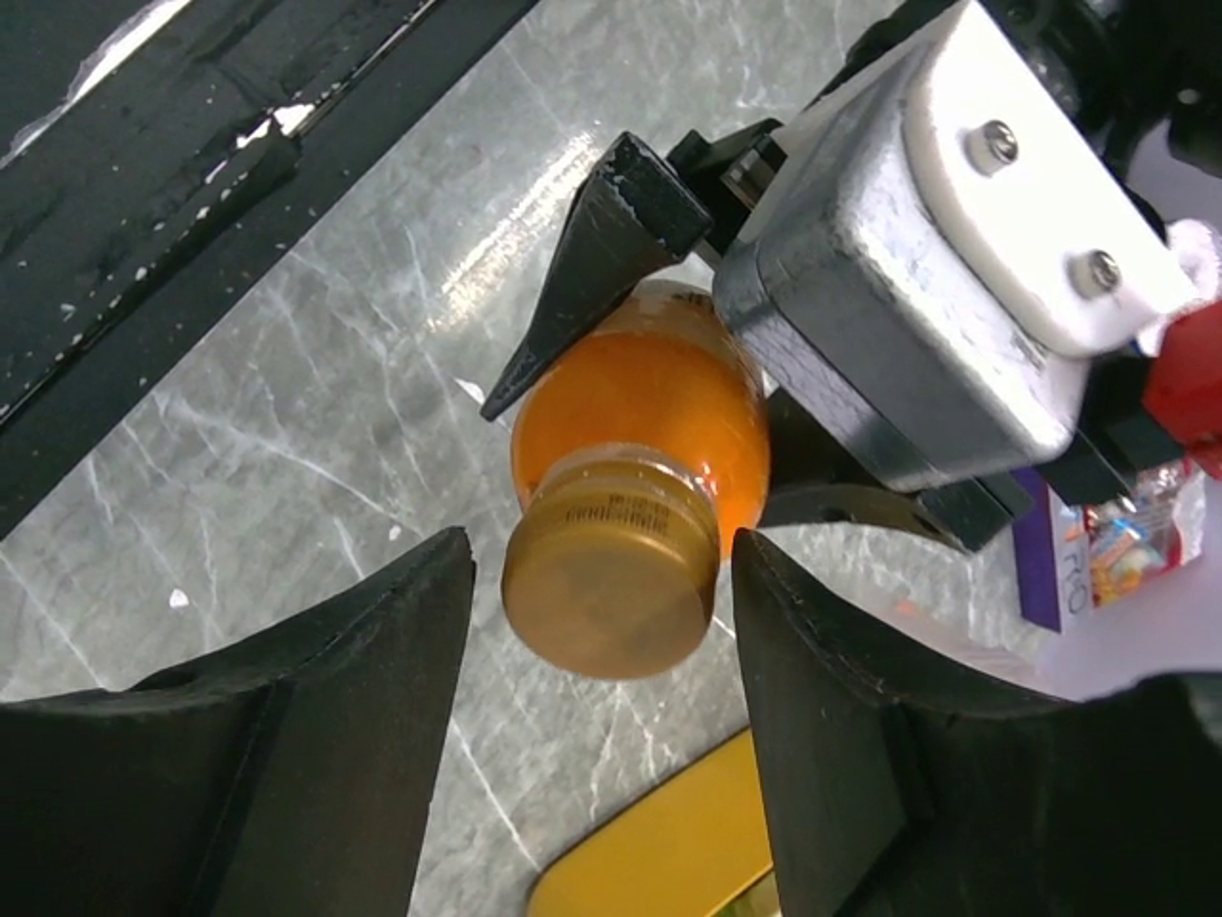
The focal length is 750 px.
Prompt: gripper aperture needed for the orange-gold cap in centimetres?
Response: 3.7

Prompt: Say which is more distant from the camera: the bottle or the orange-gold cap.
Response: bottle

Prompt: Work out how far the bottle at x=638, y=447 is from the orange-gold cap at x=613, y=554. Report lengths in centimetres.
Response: 2.8

